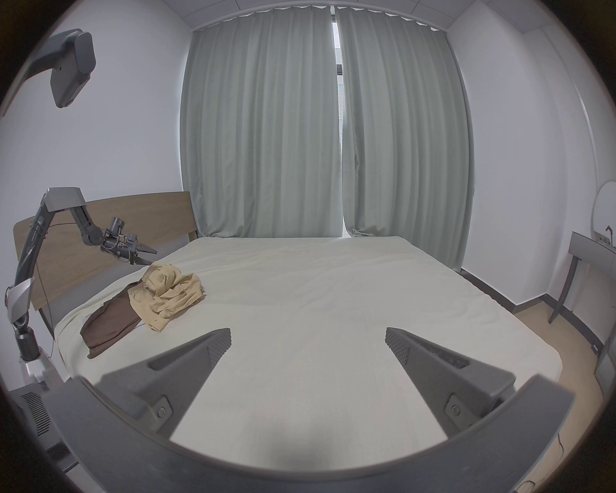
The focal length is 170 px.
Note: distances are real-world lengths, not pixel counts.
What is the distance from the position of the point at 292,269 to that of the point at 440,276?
760 millimetres

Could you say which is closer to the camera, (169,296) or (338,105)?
(169,296)

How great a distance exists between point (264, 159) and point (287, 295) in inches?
45.81

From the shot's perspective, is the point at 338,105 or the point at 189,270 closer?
the point at 189,270

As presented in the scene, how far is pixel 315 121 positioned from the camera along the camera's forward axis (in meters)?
1.169

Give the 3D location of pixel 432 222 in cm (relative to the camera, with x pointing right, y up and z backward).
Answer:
(118.4, 22.7, -134.4)

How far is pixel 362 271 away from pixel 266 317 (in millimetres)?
504

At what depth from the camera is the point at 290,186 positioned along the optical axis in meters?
1.361

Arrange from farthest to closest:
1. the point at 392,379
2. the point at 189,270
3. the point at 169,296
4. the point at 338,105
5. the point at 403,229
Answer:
the point at 403,229
the point at 338,105
the point at 189,270
the point at 169,296
the point at 392,379

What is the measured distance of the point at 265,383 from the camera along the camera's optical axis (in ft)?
0.956

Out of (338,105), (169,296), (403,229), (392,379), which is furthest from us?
(403,229)

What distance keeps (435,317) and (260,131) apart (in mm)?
1651

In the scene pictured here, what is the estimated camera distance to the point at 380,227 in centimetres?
141.5

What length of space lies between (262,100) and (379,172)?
1.174m

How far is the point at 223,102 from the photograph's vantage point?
1.101 metres

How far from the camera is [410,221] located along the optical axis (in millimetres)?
1387

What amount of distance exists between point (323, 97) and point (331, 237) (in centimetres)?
122.6

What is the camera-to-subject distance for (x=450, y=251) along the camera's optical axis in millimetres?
1383

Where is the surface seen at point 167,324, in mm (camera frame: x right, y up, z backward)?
(-477, -263, -431)

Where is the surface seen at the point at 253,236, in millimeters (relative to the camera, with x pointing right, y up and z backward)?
(-510, 98, -1514)

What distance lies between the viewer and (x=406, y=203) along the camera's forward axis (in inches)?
52.14

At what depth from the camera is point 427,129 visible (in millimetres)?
1064

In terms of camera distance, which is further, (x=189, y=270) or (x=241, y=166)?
(x=241, y=166)
